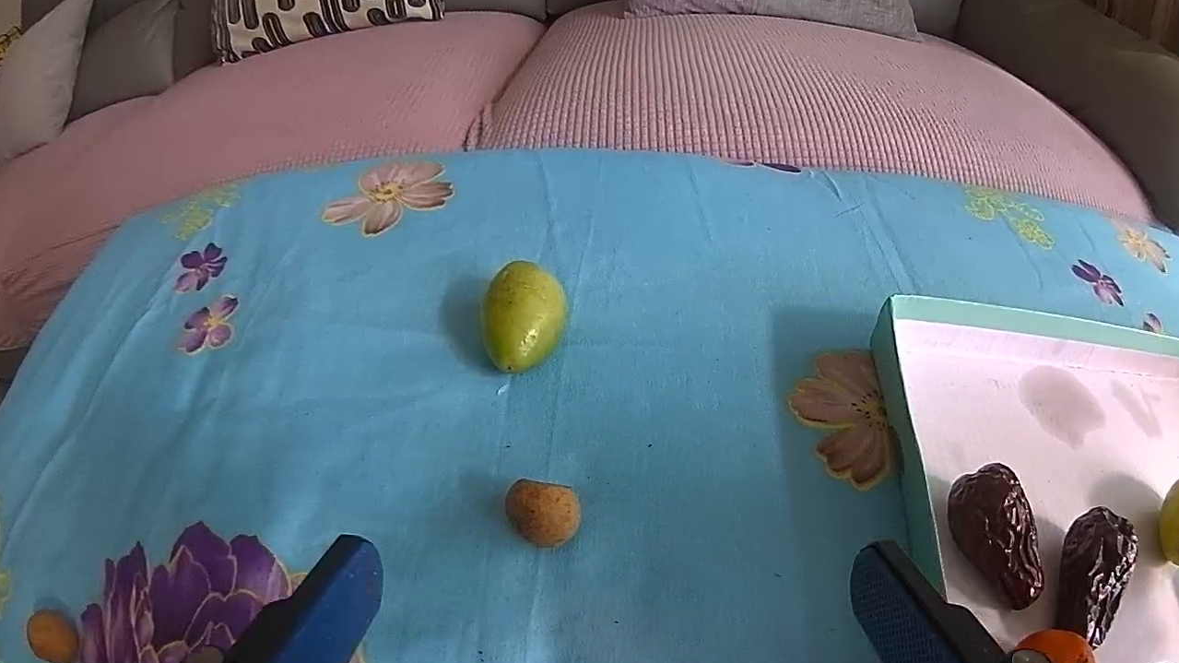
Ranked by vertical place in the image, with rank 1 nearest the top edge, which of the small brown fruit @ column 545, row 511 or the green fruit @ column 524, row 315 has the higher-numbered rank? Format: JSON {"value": "the small brown fruit"}
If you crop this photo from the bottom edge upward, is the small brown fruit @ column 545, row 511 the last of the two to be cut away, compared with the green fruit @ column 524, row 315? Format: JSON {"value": "no"}
